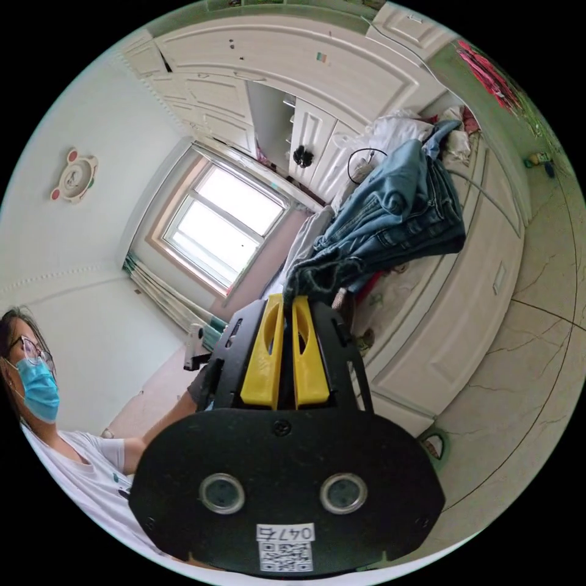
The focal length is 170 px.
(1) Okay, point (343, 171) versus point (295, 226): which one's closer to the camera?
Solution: Point (343, 171) is nearer the lens.
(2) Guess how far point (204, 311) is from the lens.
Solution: About 2.66 meters from the camera.
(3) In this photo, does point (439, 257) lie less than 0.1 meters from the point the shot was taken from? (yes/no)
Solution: No
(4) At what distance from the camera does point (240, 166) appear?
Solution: Around 2.02 meters.
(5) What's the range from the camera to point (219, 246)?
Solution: Somewhere near 2.80 meters.
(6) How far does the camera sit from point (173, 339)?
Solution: About 2.37 meters from the camera.
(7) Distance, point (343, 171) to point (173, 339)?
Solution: Straight line: 3.14 meters.
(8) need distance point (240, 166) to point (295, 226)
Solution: approx 1.27 meters
